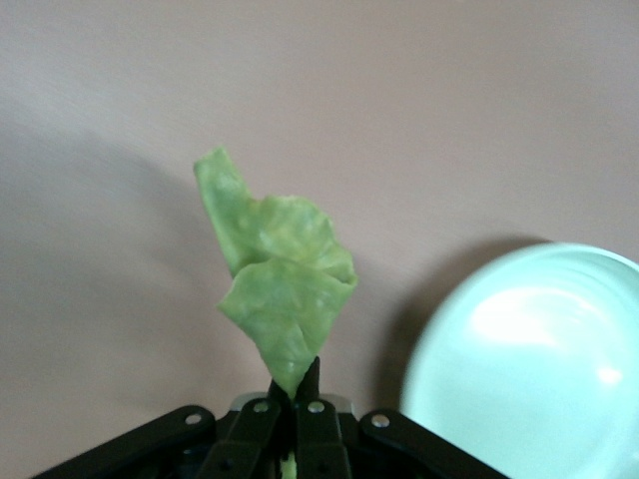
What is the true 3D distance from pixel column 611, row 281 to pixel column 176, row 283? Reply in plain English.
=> That's roughly 10.5in.
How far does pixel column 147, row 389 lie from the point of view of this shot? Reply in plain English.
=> Approximately 8.5in.
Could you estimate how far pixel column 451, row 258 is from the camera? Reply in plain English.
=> Roughly 9.5in.
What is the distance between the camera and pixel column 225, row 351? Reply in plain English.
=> The depth is 8.7in.
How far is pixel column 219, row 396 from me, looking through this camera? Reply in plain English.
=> Pixel column 219, row 396 sits about 8.8in away.
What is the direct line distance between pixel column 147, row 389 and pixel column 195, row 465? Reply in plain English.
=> About 5.0in apart.
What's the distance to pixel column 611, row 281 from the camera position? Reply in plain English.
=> It's 9.6in away.
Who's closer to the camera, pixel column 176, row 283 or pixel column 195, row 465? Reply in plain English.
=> The nearer one is pixel column 195, row 465.
